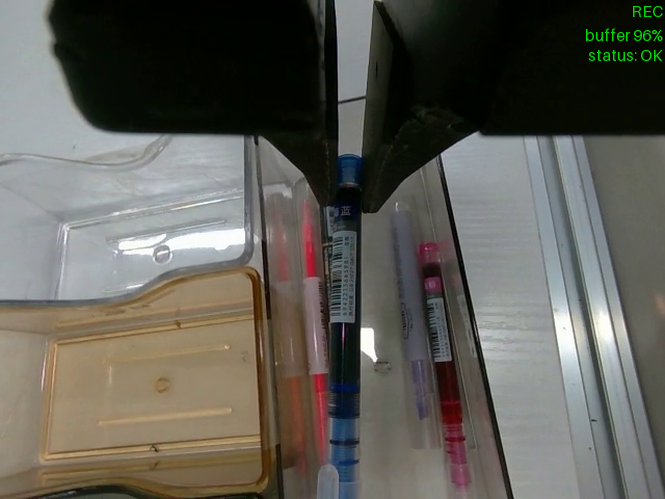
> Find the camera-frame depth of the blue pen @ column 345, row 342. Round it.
Approx. 12cm
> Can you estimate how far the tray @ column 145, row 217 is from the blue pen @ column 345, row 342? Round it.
Approx. 18cm
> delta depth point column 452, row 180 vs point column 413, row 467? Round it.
Approx. 4cm
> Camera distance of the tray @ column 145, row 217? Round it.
Approx. 25cm
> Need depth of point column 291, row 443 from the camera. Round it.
Approx. 19cm
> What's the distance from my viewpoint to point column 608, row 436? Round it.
Approx. 19cm
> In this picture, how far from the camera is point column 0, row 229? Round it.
Approx. 27cm
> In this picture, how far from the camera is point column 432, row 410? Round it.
Approx. 19cm
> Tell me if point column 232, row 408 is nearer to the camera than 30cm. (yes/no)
Yes
